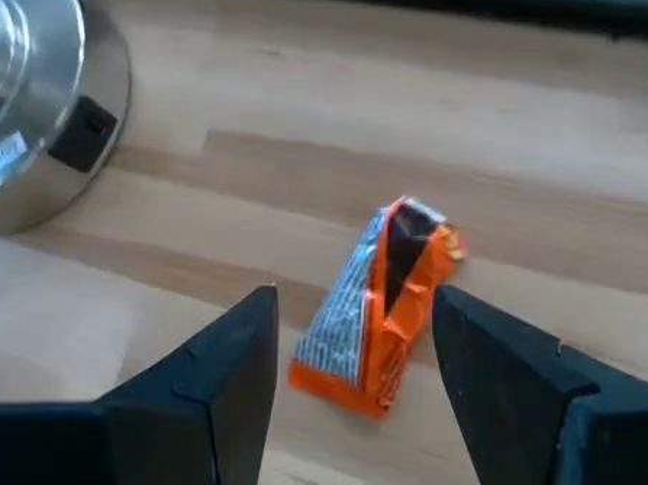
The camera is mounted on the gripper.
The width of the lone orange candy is 3.5 cm.
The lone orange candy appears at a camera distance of 16.3 cm.
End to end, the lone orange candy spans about 8.0 cm.
